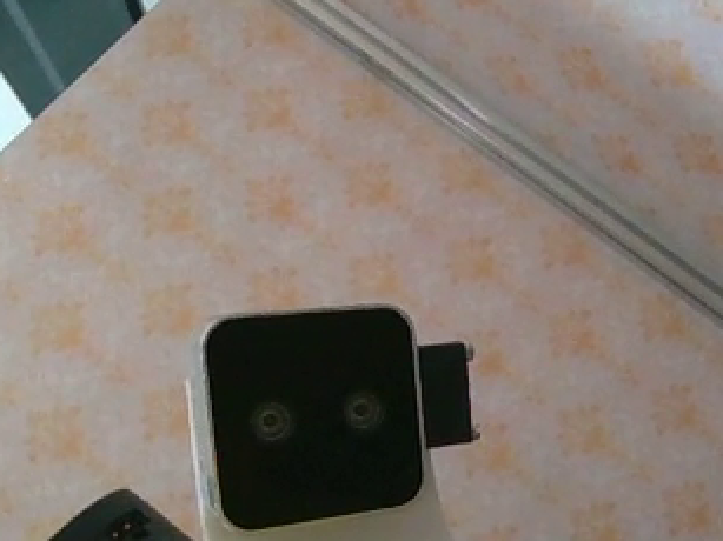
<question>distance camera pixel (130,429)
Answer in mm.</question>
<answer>about 839mm</answer>
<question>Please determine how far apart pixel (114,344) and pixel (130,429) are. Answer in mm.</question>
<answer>about 79mm</answer>
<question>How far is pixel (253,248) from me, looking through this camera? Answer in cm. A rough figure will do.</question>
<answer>about 90cm</answer>
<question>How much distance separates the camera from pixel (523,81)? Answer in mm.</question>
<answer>about 854mm</answer>
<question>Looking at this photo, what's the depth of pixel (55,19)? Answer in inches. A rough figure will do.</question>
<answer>about 131in</answer>
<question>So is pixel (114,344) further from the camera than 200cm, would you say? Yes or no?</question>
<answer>no</answer>
